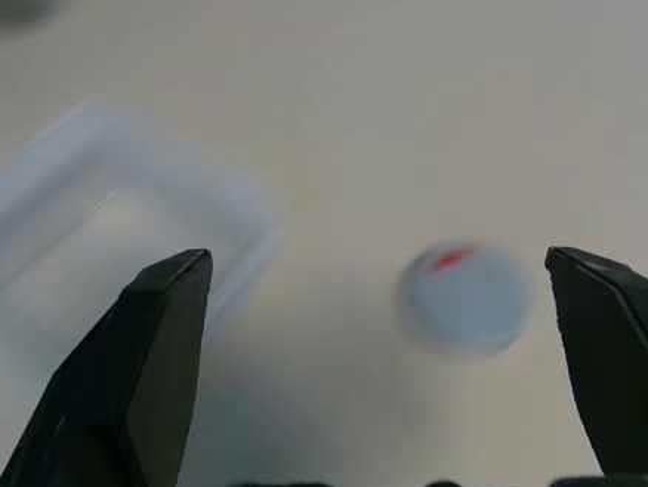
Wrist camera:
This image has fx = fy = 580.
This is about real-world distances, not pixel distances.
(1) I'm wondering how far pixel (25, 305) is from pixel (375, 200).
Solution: roughly 170 millimetres
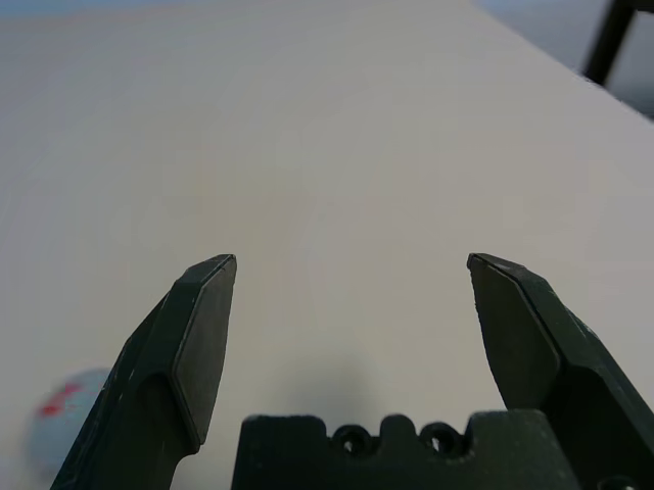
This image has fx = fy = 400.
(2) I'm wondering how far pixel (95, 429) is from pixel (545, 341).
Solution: roughly 89 millimetres
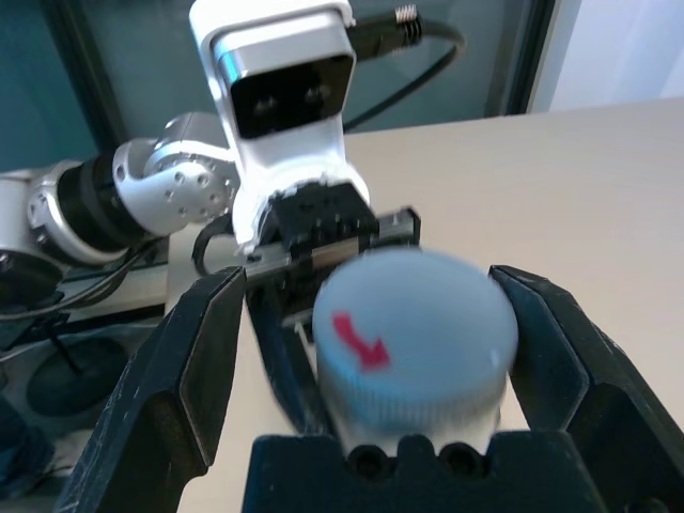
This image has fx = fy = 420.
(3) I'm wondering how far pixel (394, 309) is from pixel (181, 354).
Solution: roughly 53 millimetres
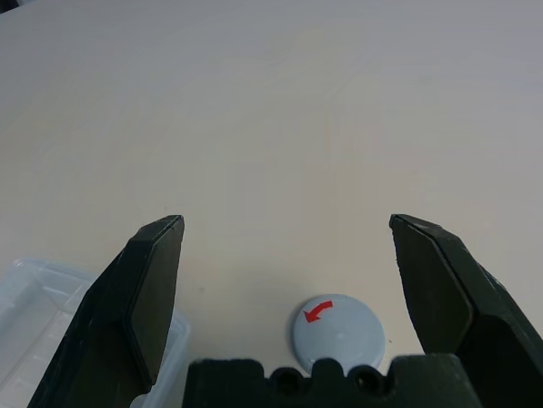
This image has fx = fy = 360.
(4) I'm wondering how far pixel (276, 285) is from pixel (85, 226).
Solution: roughly 175 millimetres
